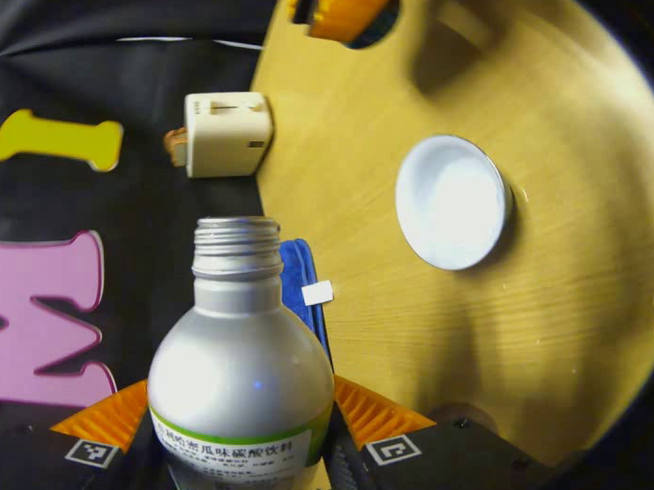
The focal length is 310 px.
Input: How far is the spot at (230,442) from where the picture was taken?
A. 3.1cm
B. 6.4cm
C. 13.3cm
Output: B. 6.4cm
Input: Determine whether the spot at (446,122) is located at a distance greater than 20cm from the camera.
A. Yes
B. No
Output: B. No
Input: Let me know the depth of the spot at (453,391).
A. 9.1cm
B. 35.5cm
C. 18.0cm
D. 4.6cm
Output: C. 18.0cm
